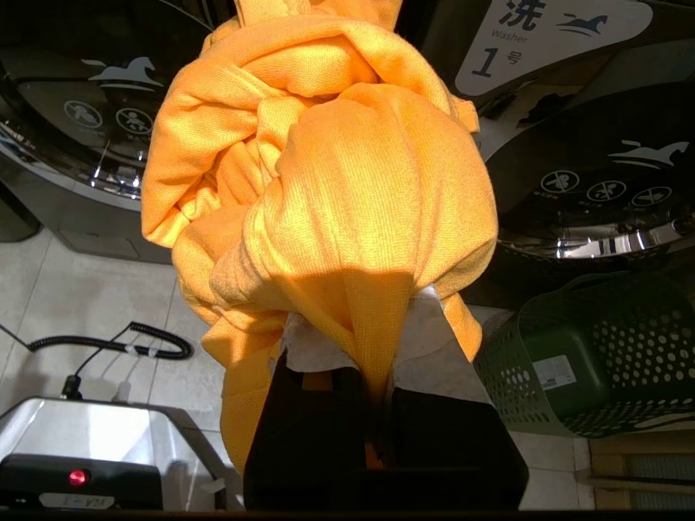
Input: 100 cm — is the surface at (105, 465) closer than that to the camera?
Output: yes
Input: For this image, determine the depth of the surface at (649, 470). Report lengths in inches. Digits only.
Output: 38.2
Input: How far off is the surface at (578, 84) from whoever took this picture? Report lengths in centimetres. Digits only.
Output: 54.1
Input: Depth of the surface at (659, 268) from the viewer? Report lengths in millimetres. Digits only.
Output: 977
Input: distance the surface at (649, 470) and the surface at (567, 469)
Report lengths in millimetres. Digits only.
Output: 182
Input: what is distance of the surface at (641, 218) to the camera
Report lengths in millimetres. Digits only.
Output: 803
